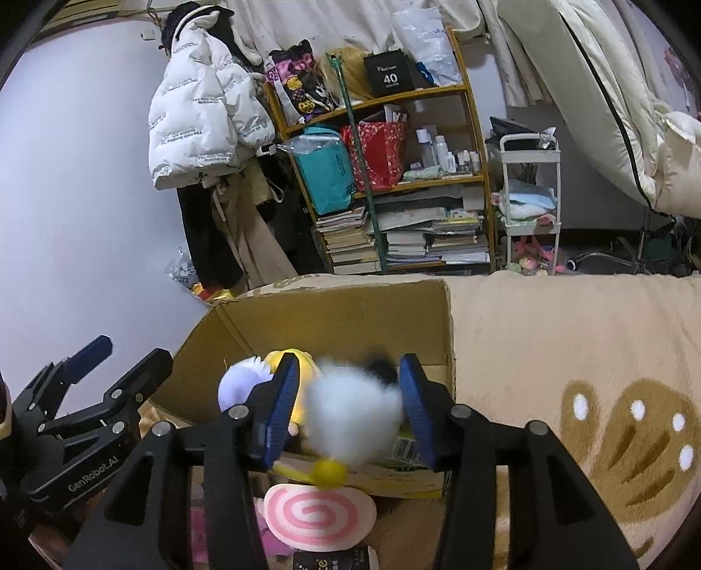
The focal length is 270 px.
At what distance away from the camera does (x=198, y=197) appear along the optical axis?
86.6 cm

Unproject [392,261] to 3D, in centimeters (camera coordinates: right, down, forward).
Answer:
(16.8, -11.7, 104.6)

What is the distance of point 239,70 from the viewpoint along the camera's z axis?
0.669 metres

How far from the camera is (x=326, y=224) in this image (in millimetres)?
1021

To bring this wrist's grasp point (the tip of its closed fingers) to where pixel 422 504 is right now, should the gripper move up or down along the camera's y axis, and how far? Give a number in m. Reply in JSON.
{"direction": "down", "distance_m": 0.133}

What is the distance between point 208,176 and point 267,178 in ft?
0.938

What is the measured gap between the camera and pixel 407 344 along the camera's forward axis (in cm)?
25.1

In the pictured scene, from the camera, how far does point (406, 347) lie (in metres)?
0.254

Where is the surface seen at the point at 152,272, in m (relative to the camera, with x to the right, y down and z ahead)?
(-0.849, -0.082, 0.943)

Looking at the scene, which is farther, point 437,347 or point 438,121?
point 438,121

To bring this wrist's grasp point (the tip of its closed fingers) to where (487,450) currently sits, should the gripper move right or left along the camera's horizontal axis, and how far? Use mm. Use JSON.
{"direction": "right", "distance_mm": 37}

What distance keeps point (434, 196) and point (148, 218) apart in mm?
1189

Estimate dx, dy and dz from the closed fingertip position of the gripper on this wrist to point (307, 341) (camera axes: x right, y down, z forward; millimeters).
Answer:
(-45, 18, 153)

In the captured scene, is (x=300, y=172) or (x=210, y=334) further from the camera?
(x=300, y=172)

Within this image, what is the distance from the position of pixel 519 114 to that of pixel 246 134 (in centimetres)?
104.8

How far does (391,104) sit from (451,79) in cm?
22.9

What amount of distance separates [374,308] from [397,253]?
0.840m

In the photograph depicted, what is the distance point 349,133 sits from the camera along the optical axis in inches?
32.21

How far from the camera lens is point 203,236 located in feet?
2.999

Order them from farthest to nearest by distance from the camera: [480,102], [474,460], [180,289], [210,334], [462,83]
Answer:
[180,289], [480,102], [462,83], [210,334], [474,460]

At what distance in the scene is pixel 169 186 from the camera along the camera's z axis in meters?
0.655

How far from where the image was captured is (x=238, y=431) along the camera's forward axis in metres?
0.069

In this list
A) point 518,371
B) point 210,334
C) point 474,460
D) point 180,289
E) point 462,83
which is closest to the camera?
point 474,460

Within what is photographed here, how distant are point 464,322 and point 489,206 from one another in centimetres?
71.2

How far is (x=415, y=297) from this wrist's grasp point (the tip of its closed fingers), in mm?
106

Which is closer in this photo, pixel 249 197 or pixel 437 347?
pixel 437 347

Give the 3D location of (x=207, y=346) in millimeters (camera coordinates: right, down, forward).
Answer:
(-152, 59, 259)
